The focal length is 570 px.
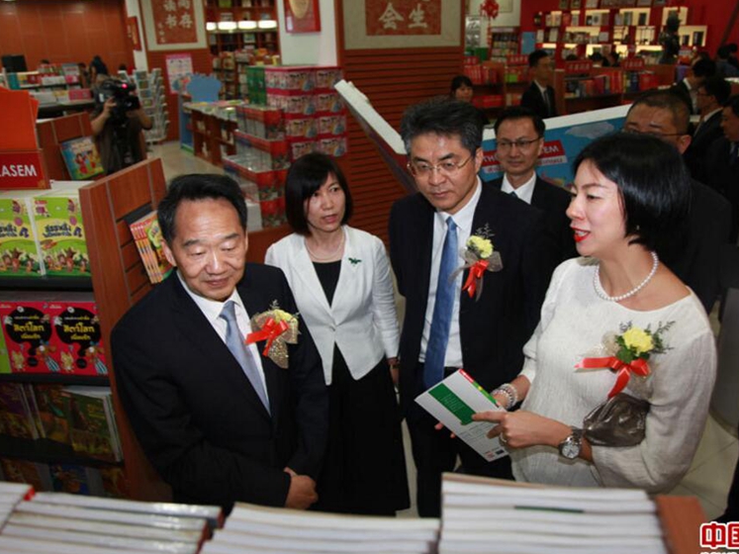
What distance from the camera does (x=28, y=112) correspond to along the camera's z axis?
2.44 m

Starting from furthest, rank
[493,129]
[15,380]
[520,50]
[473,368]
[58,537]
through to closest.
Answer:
1. [520,50]
2. [493,129]
3. [15,380]
4. [473,368]
5. [58,537]

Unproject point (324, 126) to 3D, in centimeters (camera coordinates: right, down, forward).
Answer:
(-45, -154, 586)

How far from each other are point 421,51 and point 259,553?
6063 millimetres

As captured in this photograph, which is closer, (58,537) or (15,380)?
(58,537)

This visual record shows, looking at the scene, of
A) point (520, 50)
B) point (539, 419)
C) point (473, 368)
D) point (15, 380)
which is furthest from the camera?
point (520, 50)

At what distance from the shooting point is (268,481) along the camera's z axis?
1.78 m

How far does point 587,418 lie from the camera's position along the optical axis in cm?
159

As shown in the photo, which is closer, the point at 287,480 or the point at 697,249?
the point at 287,480

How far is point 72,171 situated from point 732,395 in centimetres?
412

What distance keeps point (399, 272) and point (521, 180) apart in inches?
47.8

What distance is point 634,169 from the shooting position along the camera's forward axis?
1507mm

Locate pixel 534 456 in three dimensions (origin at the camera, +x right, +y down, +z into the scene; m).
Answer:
(0.54, 0.59, 1.85)

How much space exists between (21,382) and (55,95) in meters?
8.88

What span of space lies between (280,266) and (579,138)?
2.48 m

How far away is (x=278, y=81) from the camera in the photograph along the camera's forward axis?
5618 millimetres

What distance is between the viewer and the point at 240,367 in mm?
1795

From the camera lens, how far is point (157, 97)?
43.5 feet

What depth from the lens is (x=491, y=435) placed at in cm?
191

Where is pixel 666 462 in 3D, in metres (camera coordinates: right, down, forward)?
(0.81, 0.50, 1.51)

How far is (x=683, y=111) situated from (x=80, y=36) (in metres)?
22.6

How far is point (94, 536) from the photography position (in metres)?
0.84

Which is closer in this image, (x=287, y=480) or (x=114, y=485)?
(x=287, y=480)
